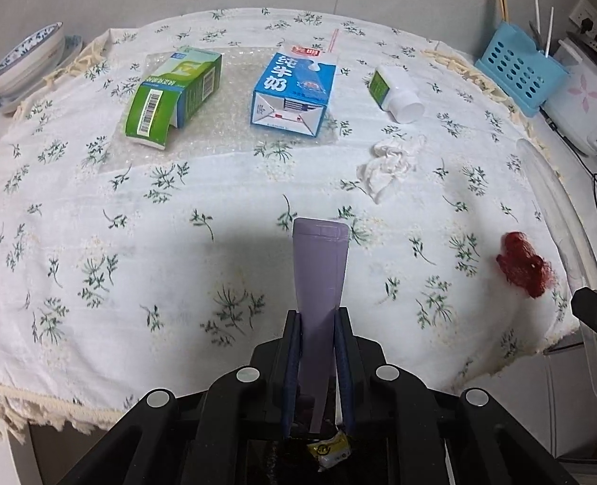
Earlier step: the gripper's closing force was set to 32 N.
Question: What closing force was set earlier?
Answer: The closing force was set to 32 N.

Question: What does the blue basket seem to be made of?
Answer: Molded plastic

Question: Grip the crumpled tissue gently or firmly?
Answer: Gently

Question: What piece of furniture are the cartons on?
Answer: Table

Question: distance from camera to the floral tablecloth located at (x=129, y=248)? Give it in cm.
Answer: 20.2

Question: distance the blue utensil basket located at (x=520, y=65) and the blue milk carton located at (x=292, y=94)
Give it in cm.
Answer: 46.3

